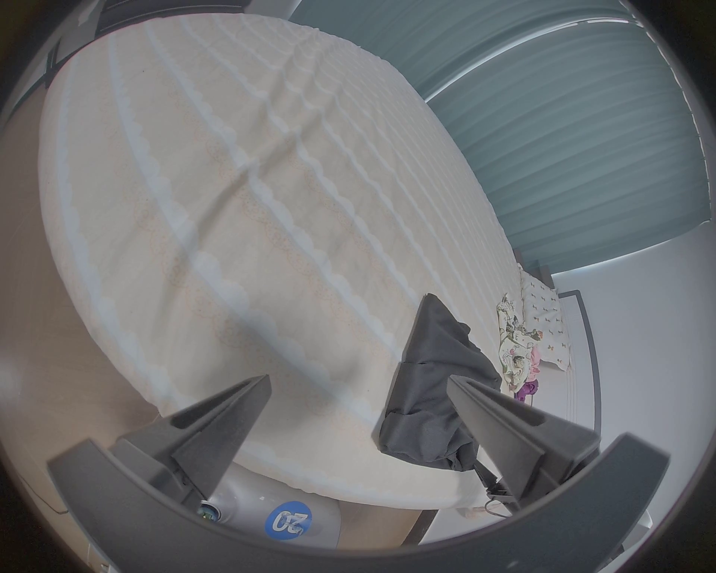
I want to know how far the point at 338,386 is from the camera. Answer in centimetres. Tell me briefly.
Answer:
The depth of the point at 338,386 is 15.4 cm.
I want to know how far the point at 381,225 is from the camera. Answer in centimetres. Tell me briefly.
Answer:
The depth of the point at 381,225 is 24.5 cm.
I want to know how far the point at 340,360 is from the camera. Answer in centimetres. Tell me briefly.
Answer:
The depth of the point at 340,360 is 16.3 cm.
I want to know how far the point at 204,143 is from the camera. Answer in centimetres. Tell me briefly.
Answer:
The depth of the point at 204,143 is 11.8 cm.
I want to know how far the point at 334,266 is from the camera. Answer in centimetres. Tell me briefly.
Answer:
The depth of the point at 334,266 is 18.4 cm.
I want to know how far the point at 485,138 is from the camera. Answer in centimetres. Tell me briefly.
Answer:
The depth of the point at 485,138 is 99.7 cm.
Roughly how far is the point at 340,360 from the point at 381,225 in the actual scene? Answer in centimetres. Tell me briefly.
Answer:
The straight-line distance between the point at 340,360 and the point at 381,225 is 17.2 cm.
